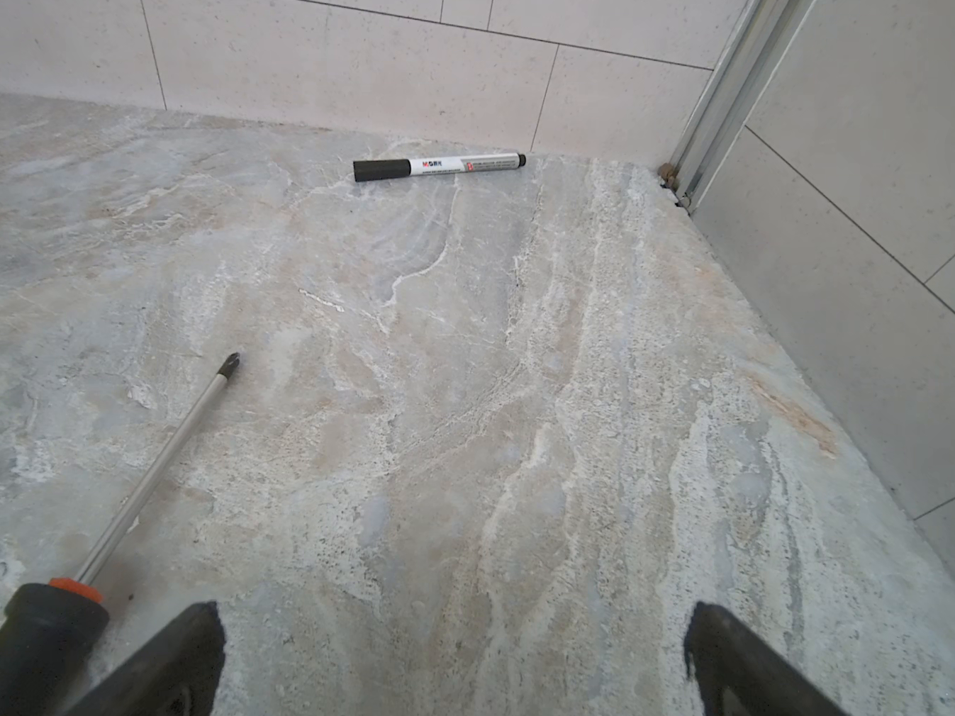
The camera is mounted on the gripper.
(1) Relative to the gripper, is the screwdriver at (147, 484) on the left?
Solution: Yes.
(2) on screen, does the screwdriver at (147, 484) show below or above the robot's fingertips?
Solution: Above.
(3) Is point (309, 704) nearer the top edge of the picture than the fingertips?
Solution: No.
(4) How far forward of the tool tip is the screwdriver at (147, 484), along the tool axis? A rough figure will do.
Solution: 3 inches.
